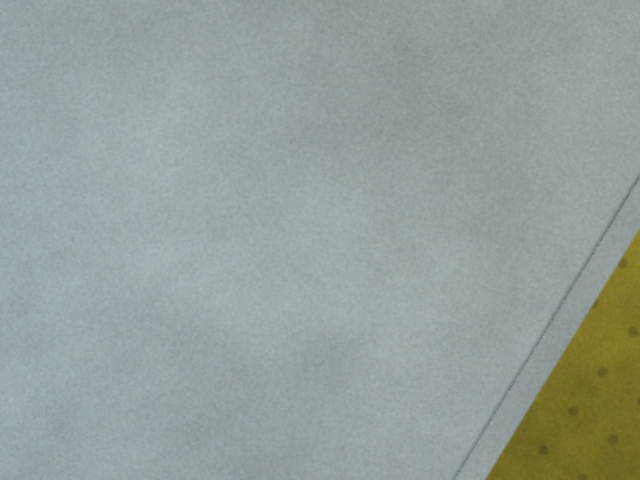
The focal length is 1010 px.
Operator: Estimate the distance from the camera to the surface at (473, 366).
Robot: ~23.7 cm.
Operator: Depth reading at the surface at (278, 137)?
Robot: ~23.4 cm.
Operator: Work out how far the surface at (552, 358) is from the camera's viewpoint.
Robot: ~23.6 cm.
